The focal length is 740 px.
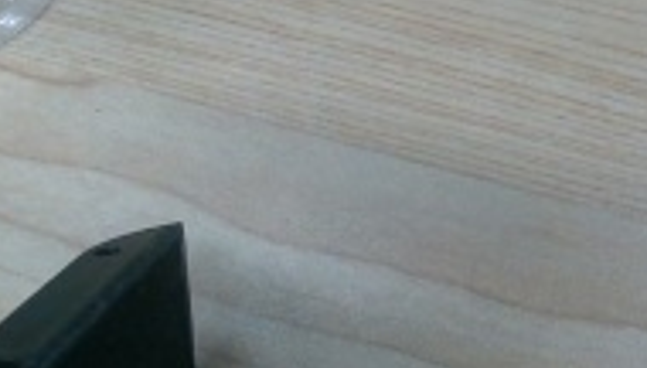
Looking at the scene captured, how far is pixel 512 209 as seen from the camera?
0.369 feet

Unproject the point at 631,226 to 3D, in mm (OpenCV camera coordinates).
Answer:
(47, 6, 109)

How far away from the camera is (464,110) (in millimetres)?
123

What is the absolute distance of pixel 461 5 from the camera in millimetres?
135

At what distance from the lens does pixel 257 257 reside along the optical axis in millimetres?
113

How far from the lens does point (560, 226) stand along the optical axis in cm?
11.0

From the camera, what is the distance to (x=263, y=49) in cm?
13.4

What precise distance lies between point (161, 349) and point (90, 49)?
0.071 metres

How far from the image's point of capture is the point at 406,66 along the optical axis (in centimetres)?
12.9

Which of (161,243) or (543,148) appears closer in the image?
(161,243)

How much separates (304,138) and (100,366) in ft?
0.199

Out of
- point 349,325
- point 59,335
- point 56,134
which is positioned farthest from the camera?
point 56,134

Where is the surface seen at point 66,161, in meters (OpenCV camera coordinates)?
(-0.041, -0.003, 0.125)

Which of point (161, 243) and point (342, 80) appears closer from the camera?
point (161, 243)

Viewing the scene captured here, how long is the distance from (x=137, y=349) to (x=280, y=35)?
0.239 ft

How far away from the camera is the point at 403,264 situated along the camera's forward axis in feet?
0.360

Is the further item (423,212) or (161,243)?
(423,212)

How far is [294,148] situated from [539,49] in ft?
0.152

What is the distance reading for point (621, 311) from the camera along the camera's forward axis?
10.2cm

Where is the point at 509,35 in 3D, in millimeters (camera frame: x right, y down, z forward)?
(33, -26, 130)

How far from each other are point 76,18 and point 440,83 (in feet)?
0.220

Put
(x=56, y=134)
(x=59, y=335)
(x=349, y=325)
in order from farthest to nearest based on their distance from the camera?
(x=56, y=134), (x=349, y=325), (x=59, y=335)

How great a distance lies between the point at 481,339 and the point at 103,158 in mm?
67
